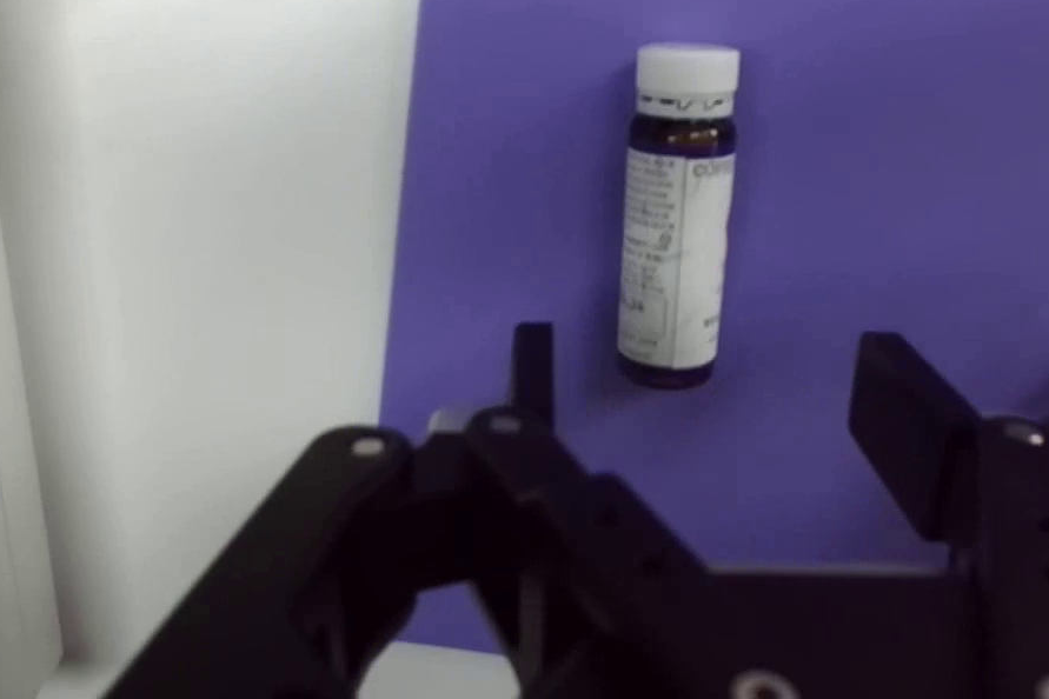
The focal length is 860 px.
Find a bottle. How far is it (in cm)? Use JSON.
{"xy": [682, 141], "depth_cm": 18.3}
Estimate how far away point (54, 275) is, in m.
0.215
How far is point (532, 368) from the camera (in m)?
0.143
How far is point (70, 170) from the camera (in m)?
0.206
